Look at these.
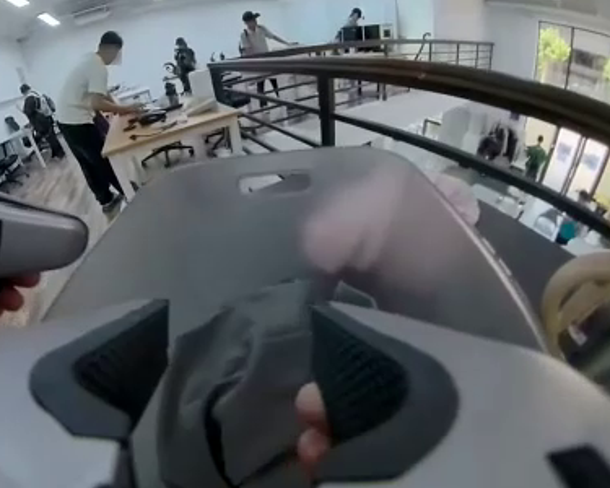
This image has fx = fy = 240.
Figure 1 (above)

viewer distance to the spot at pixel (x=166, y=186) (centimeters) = 21.4
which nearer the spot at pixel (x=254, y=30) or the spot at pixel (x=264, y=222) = spot at pixel (x=264, y=222)
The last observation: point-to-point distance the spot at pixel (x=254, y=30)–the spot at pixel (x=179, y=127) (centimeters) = 250.5
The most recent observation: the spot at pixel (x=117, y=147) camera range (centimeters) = 91.8
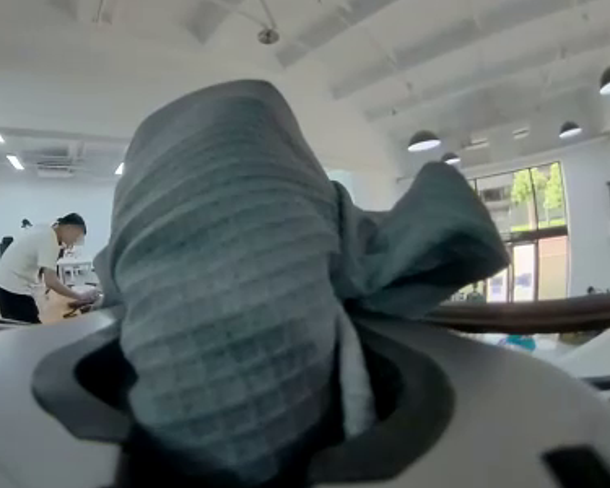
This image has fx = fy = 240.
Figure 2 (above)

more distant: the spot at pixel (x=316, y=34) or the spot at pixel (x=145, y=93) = spot at pixel (x=316, y=34)
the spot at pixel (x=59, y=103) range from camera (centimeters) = 114.6
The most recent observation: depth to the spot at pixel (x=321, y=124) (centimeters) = 402.6
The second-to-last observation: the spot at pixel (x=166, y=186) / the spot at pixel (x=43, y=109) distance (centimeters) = 469.8
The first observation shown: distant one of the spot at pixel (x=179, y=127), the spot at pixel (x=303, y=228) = spot at pixel (x=179, y=127)
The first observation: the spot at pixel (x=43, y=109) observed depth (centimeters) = 204.0
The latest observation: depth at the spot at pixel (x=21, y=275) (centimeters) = 102.6
